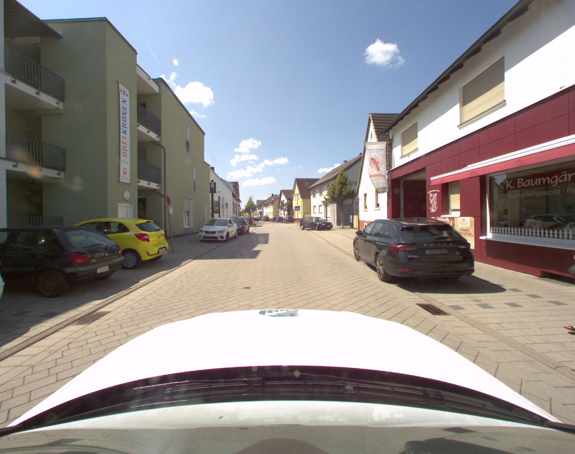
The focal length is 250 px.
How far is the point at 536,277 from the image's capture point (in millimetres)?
5936

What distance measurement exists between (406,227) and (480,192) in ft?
13.0

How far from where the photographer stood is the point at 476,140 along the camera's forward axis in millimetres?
7756

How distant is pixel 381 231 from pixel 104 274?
6.62 meters

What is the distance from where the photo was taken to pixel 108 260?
5462mm

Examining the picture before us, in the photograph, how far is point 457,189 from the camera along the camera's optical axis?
30.3ft

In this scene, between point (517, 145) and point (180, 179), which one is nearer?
point (517, 145)

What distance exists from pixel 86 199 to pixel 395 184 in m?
15.7

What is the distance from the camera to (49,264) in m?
4.60

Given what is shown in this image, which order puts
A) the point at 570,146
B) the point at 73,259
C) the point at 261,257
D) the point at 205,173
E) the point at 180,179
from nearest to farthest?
1. the point at 570,146
2. the point at 73,259
3. the point at 261,257
4. the point at 180,179
5. the point at 205,173

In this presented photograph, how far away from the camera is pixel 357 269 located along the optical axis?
7400 mm

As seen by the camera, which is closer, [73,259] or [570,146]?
[570,146]

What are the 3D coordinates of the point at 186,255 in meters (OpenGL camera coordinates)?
(-4.13, -1.13, -9.82)

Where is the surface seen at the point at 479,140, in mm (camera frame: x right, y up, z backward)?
(5760, 2588, -7617)

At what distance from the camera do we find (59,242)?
4.78 m

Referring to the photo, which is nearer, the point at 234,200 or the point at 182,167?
the point at 182,167

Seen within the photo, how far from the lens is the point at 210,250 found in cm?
1140

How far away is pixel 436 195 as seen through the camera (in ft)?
32.9

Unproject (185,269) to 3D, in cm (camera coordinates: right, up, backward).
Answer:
(-309, -126, -728)

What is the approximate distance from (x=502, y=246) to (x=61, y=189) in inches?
648

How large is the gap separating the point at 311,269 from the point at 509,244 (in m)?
5.19

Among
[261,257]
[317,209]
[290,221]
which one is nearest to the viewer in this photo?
[261,257]

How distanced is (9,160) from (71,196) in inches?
96.5
